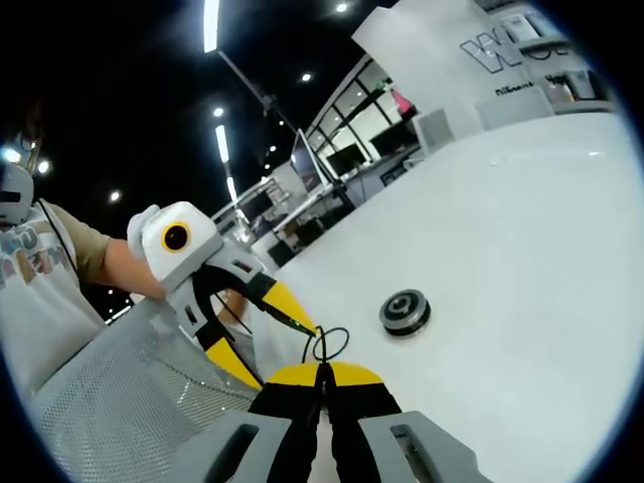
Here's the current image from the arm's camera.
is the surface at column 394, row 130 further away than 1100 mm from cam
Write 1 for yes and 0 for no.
1
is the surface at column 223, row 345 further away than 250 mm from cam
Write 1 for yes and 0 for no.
0
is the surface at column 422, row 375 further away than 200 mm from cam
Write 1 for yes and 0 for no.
0
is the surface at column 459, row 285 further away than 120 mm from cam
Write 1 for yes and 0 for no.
1
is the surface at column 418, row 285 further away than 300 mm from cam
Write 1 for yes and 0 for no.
0
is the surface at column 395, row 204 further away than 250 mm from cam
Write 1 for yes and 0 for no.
1
